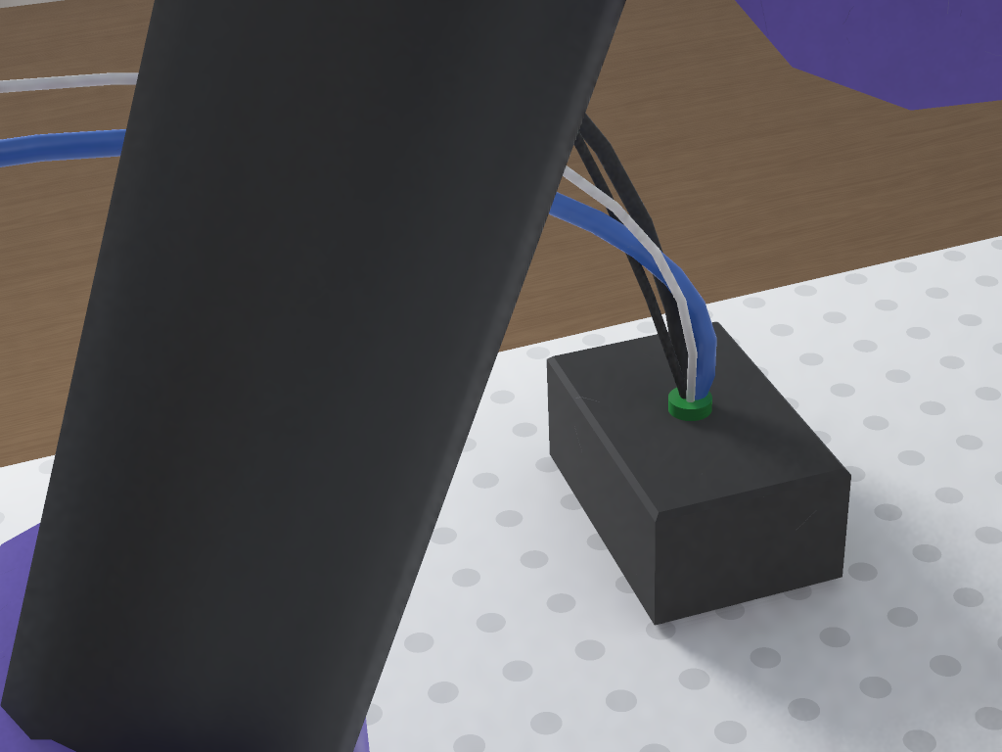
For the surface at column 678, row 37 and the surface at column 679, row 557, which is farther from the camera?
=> the surface at column 678, row 37
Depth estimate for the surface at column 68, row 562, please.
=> approximately 10.6 in
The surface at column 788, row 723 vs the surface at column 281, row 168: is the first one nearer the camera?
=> no
